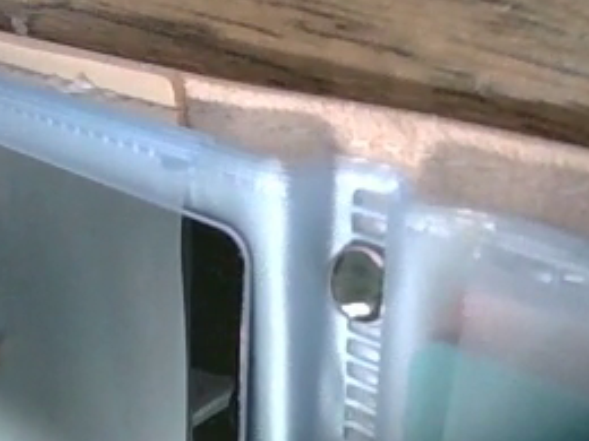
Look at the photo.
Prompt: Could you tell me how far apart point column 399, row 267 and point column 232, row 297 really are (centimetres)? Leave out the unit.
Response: 1.7

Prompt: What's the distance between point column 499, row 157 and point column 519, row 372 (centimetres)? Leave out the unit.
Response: 1.6

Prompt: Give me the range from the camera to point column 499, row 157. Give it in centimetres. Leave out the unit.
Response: 6.7

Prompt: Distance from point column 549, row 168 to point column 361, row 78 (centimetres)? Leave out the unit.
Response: 1.9

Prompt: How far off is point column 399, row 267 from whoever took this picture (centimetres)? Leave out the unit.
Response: 7.2

